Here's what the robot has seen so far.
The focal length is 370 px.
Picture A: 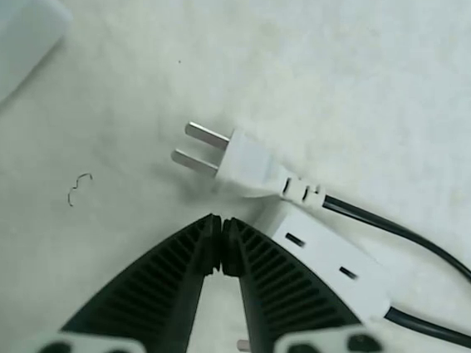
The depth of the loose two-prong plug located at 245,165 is 12.8 cm.
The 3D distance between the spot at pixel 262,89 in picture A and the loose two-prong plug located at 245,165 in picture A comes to 3.3 cm.
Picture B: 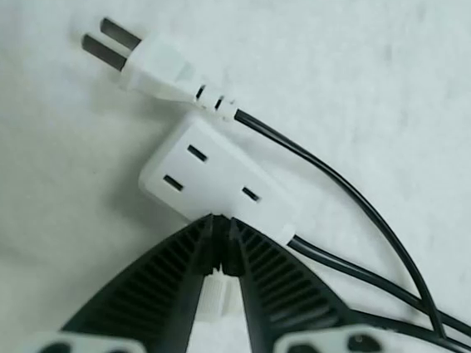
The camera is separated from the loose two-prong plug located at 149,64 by 12.2 cm.
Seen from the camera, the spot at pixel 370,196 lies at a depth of 16.6 cm.
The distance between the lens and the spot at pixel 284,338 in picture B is 7.9 cm.
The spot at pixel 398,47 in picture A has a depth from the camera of 14.2 cm.
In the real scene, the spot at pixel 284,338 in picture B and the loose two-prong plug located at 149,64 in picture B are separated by 9.1 cm, point to point.
